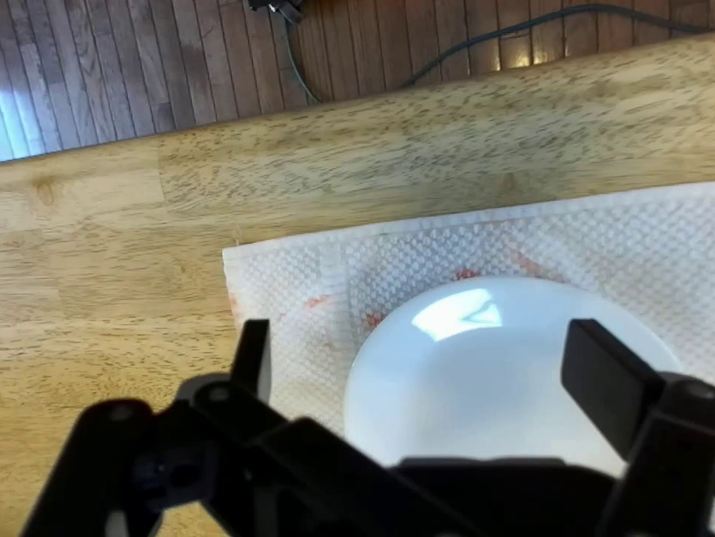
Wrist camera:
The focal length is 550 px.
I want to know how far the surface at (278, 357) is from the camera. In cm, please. 32.7 cm.
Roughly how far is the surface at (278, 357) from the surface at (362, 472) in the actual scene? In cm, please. 24.7 cm.
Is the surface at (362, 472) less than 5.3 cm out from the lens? No.
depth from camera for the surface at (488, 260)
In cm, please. 28.4 cm.
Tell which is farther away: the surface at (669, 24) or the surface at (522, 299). The surface at (669, 24).
